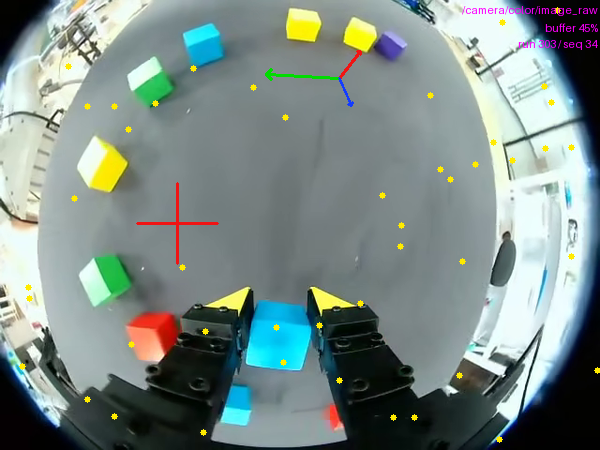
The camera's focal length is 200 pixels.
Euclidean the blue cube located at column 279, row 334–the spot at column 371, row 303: 9.7 cm
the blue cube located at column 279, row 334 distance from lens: 8.1 cm
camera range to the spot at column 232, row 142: 13.3 cm
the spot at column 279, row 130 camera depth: 13.8 cm
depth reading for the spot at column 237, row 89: 13.5 cm
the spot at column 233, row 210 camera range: 13.1 cm
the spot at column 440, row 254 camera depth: 15.5 cm
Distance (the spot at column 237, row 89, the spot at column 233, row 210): 10.1 cm
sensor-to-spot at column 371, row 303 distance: 14.2 cm
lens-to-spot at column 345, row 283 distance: 14.0 cm
